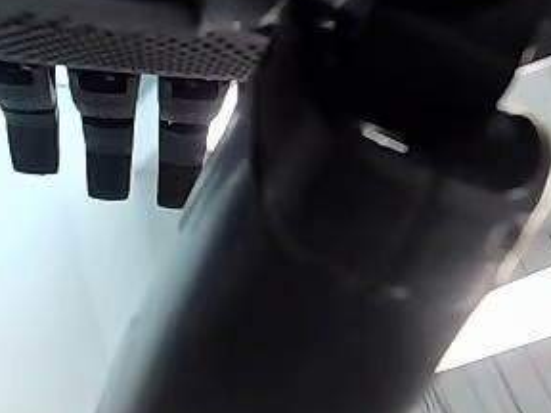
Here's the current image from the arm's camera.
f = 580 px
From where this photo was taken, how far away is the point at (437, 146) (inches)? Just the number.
2.3
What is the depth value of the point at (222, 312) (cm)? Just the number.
6.7
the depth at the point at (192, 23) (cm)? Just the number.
6.1
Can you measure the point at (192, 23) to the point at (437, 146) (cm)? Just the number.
2.8
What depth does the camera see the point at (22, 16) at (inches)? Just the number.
2.5
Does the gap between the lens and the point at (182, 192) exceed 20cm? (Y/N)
N
